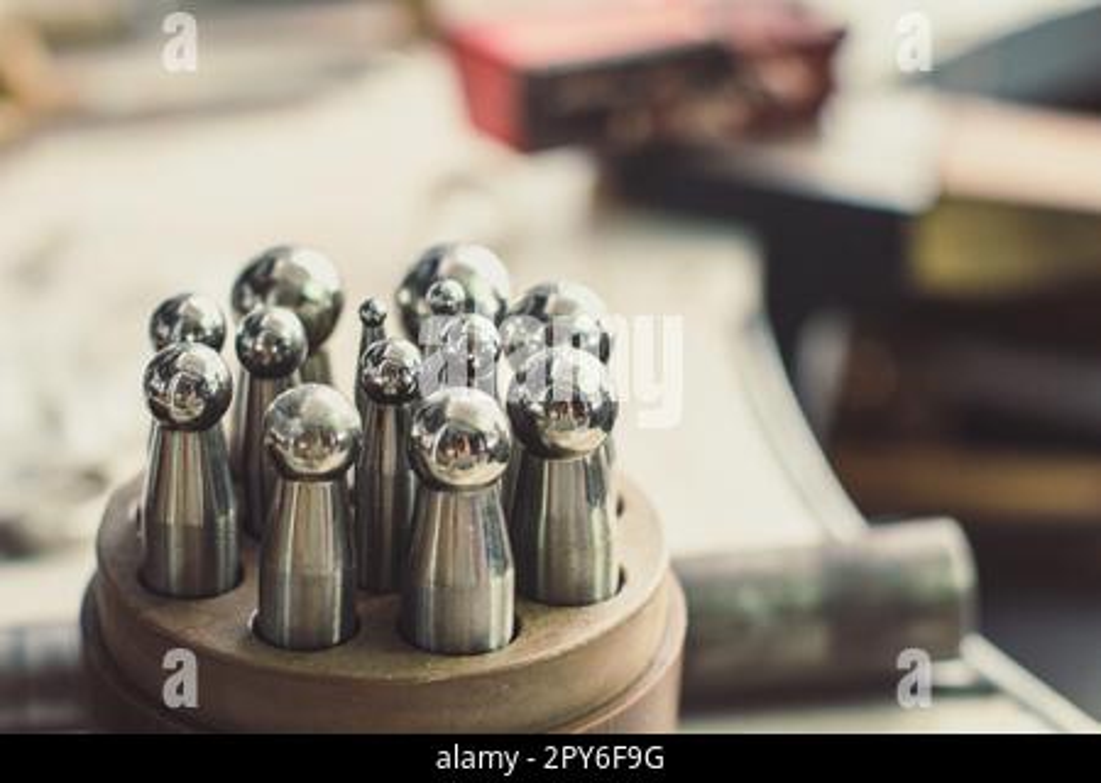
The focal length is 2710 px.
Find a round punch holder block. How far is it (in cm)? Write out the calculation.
Location: (378, 656)
Endpoints: (84, 656), (676, 656)
Apparent span = 676 − 84 = 592 px
Actual span ≈ 10.7 cm
Depth = focal length × actual span ÷ apparent span = 2710 × 10.7 ÷ 592 = 49.0 cm
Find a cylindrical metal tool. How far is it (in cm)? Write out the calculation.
Location: (458, 527)
Endpoints: (458, 654), (461, 387)
Apparent span = √((461 − 458)² + (654 − 387)²) = 267 px
Actual span ≈ 4.8 cm
Depth = focal length × actual span ÷ apparent span = 2710 × 4.8 ÷ 267 = 48.7 cm
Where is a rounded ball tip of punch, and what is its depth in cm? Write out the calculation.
Location: (458, 270)
Endpoints: (397, 294), (507, 272)
Apparent span = √((507 − 397)² + (294 − 272)²) = 112 px
Actual span ≈ 2.2 cm
Depth = focal length × actual span ÷ apparent span = 2710 × 2.2 ÷ 112 = 53.2 cm
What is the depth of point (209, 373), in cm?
49.6
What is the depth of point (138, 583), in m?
0.505
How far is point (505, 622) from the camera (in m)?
0.488
